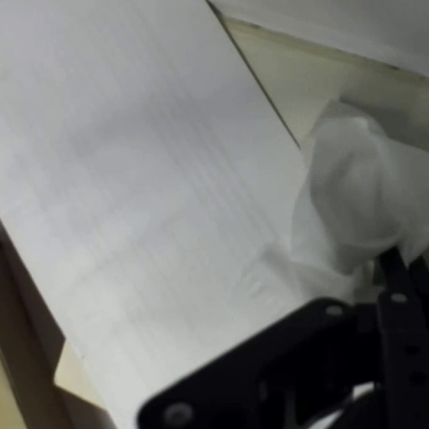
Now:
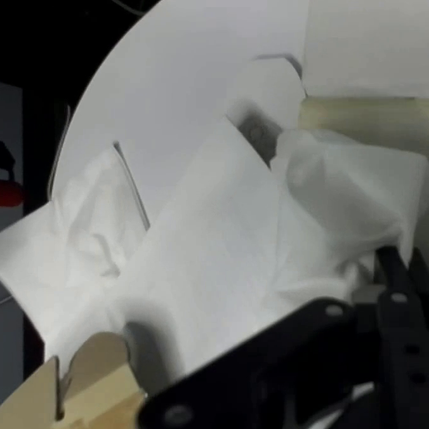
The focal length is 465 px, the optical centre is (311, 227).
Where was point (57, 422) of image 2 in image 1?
out of view
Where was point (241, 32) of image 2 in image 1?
out of view
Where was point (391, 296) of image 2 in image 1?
on the gripper
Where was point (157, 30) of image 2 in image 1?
out of view
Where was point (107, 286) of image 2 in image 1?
out of view
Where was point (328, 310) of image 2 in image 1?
on the gripper
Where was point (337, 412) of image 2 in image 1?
on the gripper
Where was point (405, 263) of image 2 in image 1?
on the gripper
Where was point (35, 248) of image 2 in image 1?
out of view
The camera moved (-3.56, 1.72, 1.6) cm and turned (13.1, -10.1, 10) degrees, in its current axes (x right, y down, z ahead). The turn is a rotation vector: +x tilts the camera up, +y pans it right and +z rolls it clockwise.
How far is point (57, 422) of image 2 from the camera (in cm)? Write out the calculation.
In image 1: out of view, so can't triangulate
Estimated depth ~ 20.8 cm
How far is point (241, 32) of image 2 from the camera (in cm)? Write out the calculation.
In image 1: out of view, so can't triangulate
Estimated depth ~ 24.4 cm
